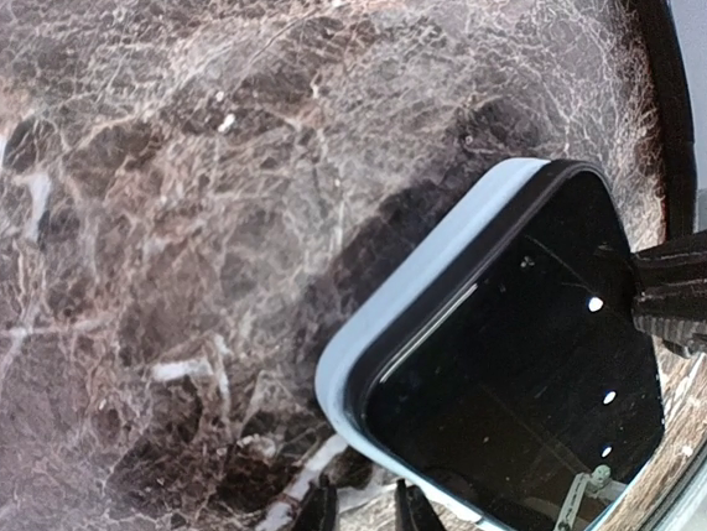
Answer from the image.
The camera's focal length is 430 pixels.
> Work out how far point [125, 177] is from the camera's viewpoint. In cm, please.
6 cm
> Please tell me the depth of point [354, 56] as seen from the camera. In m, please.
0.07 m
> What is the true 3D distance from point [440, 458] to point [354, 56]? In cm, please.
8 cm
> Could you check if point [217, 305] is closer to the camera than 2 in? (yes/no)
no
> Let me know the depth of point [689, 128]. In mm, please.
104 mm
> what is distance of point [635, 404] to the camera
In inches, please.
4 in
